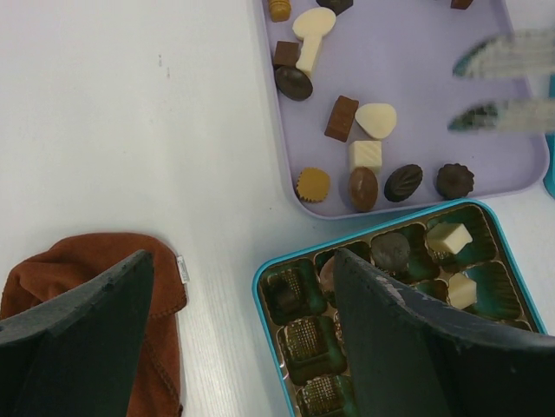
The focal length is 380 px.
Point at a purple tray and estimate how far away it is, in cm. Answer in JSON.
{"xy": [395, 43], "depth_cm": 34.7}
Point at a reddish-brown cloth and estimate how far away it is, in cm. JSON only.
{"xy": [81, 255], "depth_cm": 32.3}
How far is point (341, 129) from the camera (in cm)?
32.5
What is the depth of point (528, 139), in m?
0.324
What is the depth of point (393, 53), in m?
0.345
